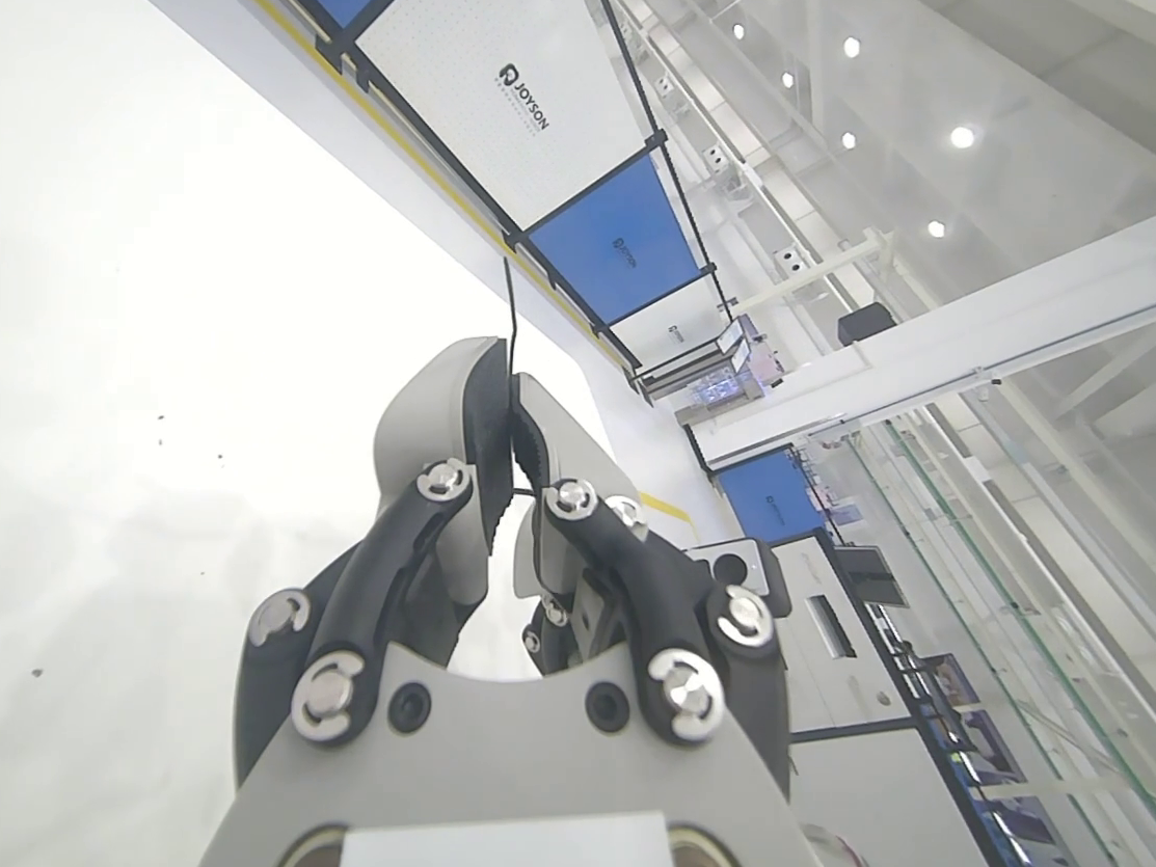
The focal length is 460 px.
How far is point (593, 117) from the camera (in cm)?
232.7
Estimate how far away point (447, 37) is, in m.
1.955
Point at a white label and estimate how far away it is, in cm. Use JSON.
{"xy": [592, 851], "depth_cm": 5.1}
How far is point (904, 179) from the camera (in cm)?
431.9
